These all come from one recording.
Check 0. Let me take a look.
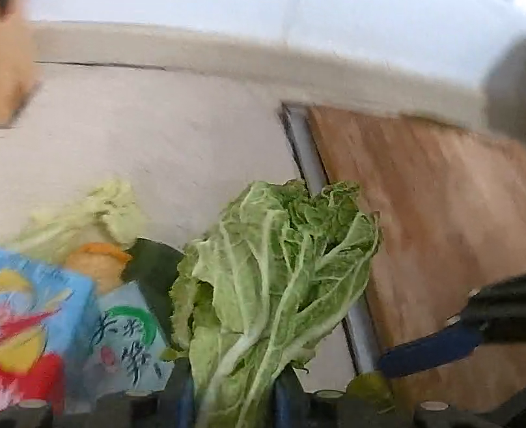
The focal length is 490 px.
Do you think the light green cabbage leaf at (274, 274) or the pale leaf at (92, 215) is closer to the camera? the light green cabbage leaf
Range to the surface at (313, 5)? 468 millimeters
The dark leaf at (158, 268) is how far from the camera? 281 millimeters
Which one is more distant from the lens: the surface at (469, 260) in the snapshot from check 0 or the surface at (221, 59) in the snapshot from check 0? the surface at (221, 59) in the snapshot from check 0
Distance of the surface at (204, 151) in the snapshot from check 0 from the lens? 408 millimeters
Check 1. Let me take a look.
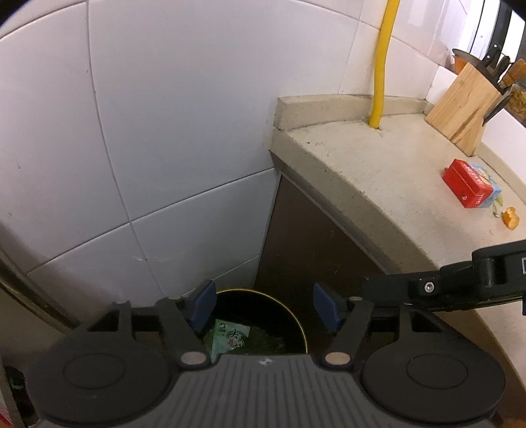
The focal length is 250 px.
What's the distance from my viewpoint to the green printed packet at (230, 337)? 439 millimeters
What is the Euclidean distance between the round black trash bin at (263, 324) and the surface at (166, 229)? 293 millimeters
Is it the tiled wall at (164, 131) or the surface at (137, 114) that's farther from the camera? the tiled wall at (164, 131)
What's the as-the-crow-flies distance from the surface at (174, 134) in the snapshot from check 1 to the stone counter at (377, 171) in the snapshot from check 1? 238 millimeters
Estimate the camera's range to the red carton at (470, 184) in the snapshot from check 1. 261 millimeters
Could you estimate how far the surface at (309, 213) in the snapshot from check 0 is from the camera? 158 millimeters
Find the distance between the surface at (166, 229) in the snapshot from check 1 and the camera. 314 millimeters
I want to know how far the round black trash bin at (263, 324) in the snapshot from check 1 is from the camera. 488 millimeters
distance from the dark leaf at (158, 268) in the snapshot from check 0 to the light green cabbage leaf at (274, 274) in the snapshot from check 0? 157 millimeters
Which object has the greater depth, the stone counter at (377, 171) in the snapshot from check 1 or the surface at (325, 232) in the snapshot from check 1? the surface at (325, 232) in the snapshot from check 1
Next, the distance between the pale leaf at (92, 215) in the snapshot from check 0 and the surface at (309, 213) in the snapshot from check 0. 193 millimeters
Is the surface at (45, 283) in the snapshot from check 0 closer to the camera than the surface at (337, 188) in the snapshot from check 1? yes
